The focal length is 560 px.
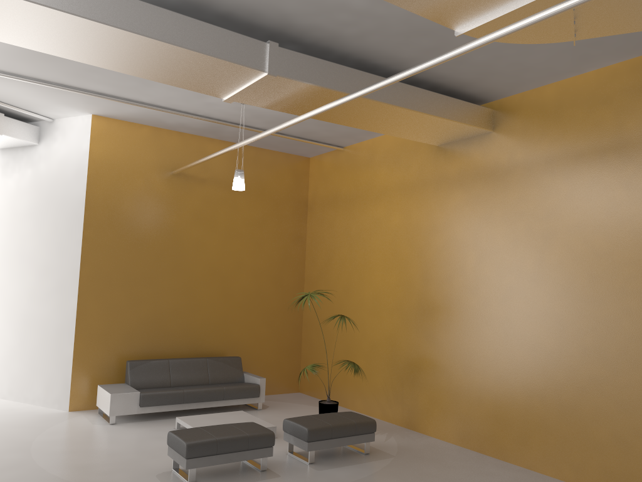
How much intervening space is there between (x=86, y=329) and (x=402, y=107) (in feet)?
18.7

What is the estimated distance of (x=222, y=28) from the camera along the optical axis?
509 cm

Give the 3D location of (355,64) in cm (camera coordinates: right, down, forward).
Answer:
(39, -199, 626)

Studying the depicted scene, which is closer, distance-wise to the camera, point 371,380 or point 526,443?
point 526,443

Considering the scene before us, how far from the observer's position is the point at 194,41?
4.93 metres

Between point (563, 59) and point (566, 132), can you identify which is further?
point (566, 132)

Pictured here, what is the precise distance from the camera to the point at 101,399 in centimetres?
796

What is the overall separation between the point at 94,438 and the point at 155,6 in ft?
16.9

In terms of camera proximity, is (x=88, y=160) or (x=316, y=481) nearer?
(x=316, y=481)

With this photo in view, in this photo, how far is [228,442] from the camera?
18.7 feet

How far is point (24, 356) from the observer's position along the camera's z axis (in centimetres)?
875

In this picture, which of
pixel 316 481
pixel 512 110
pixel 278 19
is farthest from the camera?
pixel 512 110

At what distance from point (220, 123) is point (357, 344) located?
4163 mm

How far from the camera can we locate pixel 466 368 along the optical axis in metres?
7.27

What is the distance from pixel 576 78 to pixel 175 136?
6139mm

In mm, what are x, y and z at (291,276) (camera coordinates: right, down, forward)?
(-562, 669, 10495)

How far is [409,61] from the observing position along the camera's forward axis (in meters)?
6.13

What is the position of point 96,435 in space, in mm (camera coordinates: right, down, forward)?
(-2853, 2463, 7057)

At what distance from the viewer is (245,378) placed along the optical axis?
9.27 m

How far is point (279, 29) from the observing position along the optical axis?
5495 millimetres

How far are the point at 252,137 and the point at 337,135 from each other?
265cm

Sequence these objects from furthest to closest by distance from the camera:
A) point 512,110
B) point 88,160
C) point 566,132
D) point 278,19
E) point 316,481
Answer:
point 88,160 → point 512,110 → point 566,132 → point 316,481 → point 278,19

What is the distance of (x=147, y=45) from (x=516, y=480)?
5.73 meters
